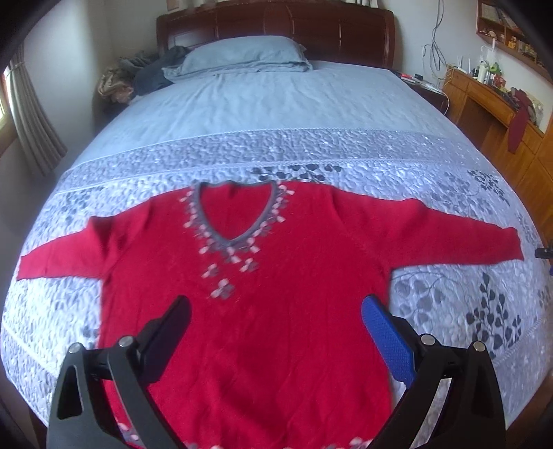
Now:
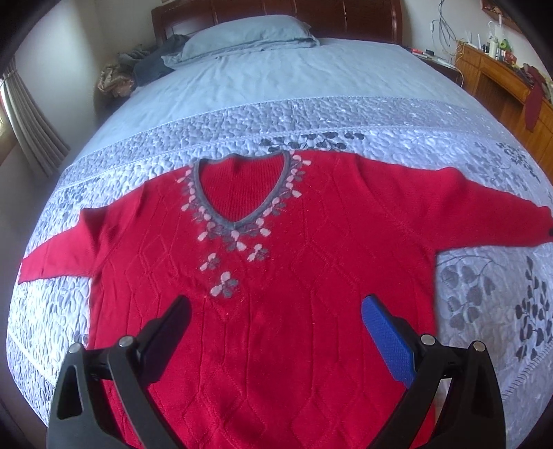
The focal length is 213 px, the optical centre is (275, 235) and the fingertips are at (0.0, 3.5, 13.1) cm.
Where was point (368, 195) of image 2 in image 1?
[339, 221]
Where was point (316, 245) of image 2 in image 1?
[294, 260]
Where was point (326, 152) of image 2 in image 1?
[307, 183]
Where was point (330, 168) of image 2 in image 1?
[309, 198]
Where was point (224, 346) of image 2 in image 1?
[223, 336]
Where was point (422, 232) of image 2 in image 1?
[381, 252]
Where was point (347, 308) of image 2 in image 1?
[317, 308]
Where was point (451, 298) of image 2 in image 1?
[403, 305]
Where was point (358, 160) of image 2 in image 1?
[333, 192]
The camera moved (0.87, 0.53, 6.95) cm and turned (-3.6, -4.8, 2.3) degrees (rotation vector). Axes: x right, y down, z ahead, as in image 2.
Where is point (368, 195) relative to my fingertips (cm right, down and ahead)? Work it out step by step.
In image 1: (339, 221)
Lens distortion: too large to triangulate
Estimated depth: about 25.5 cm
Right of the camera: about 12.1 cm
Down from the camera: about -5.2 cm
Offset = (right, down, depth) - fingertips = (12.1, -5.2, 25.5) - (0.0, 3.5, 13.1) = (12.1, -8.7, 12.4) cm
Between the fingers? no
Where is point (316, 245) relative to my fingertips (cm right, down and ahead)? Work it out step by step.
In image 1: (294, 260)
Lens distortion: small
Without the rotation = (294, 260) rotated by (3.6, 4.8, -2.3) degrees = (313, 246)
Disparity in x = 313 - 316 = -3 px, too small to triangulate
Estimated depth: about 23.1 cm
Right of the camera = (x - centre x) * depth / focal length = (316 - 275) * 23.1 / 213 = 4.4 cm
Down from the camera = (y - centre y) * depth / focal length = (245 - 235) * 23.1 / 213 = 1.1 cm
Offset = (right, down, depth) - fingertips = (4.4, 1.1, 23.1) - (0.0, 3.5, 13.1) = (4.4, -2.4, 10.0) cm
Between the fingers? no
